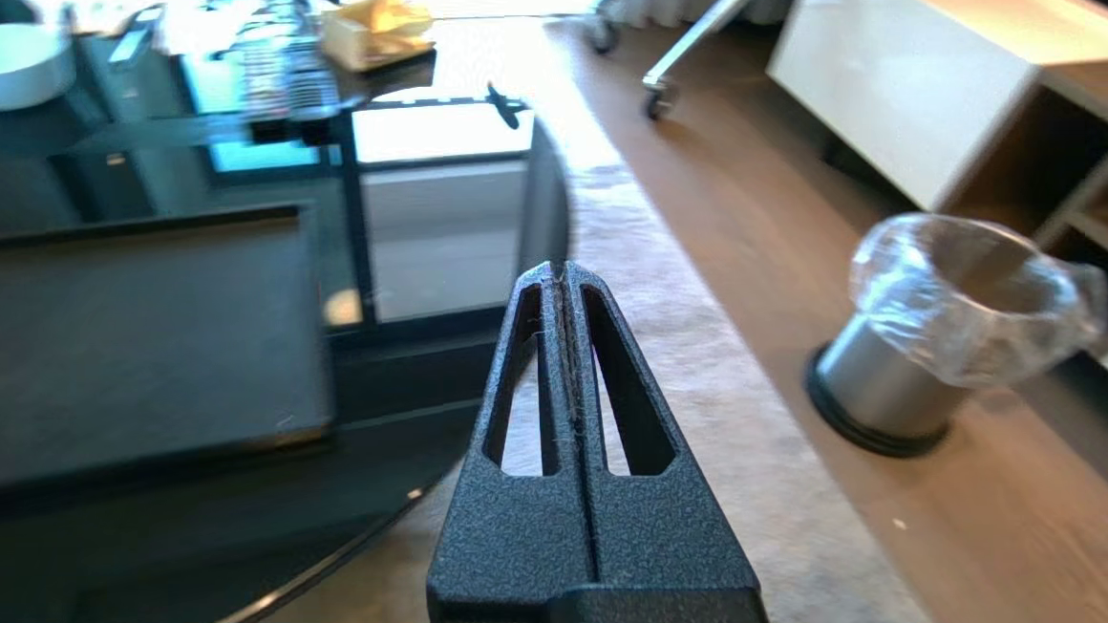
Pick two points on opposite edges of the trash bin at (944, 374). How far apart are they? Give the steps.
Physical size ≈ 35.4 cm
Endpoints: (910, 456), (1006, 228)
Size in the image = sqrt((1006 - 910)^2 + (456 - 228)^2) = 247 px
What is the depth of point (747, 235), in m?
1.324
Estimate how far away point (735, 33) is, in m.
2.051
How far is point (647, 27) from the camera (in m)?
2.044
